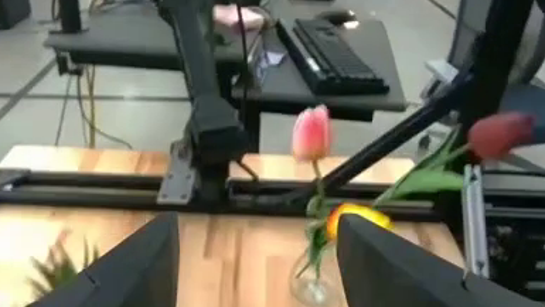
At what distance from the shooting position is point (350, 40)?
47.25 inches

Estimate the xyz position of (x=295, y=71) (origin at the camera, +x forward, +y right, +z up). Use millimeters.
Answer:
(1075, 48, 190)

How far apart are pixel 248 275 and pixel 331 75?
0.484 metres

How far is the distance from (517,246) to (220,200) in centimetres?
51.5

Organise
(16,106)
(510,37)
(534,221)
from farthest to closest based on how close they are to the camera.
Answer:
(16,106)
(534,221)
(510,37)

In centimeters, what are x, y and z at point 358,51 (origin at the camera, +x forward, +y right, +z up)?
(112.8, 20.2, 24.4)

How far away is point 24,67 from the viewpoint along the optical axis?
10.809 ft

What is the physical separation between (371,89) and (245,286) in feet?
1.708

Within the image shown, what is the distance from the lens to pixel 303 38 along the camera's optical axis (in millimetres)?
1163

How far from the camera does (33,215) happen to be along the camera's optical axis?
2.278 feet

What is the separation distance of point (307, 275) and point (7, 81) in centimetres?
314.7

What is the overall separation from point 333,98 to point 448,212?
0.329 metres

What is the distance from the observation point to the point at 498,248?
0.840 metres

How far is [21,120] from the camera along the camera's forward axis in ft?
8.489

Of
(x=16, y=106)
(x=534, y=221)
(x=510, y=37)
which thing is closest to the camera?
(x=510, y=37)

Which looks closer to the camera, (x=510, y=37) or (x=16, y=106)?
(x=510, y=37)

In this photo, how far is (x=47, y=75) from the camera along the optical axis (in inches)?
125.01

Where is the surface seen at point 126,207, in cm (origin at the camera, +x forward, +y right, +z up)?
(72.6, -23.9, -8.8)

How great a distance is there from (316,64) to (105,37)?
0.469m

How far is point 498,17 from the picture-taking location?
55.2 centimetres

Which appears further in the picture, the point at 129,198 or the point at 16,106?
the point at 16,106

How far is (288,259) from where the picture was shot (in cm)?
68.4

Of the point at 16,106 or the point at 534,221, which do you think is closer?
the point at 534,221
